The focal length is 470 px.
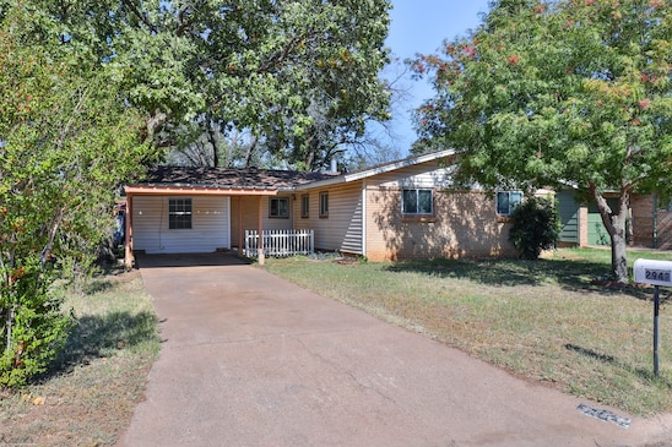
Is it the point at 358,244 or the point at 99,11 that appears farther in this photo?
the point at 358,244

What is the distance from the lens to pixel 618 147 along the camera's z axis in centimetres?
781

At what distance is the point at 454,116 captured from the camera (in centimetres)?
1191

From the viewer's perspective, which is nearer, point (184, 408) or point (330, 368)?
point (184, 408)

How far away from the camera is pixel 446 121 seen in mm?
13994

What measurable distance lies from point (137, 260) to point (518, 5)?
15.4m

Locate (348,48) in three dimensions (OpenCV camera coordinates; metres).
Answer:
(0.41, -5.59, 14.88)

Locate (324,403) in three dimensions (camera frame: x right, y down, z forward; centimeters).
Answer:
(-10, 158, 415)

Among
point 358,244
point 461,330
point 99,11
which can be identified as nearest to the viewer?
point 461,330

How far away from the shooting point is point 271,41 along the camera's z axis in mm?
13061

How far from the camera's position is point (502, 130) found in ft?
29.4

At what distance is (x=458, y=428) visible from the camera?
3.74m

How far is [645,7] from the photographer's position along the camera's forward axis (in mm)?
9220

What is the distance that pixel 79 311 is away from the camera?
7456 millimetres

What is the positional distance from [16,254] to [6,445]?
61.1 inches

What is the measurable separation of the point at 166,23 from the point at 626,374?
12.8 m

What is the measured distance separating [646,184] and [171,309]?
9274 mm

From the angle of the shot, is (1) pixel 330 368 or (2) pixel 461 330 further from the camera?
(2) pixel 461 330

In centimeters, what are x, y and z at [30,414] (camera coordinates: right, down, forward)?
(-245, 153, 374)

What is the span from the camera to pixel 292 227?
20.2m

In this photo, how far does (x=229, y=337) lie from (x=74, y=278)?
7.10ft

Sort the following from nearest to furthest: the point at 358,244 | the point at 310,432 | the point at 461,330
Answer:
the point at 310,432
the point at 461,330
the point at 358,244

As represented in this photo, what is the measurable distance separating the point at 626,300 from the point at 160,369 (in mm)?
8078
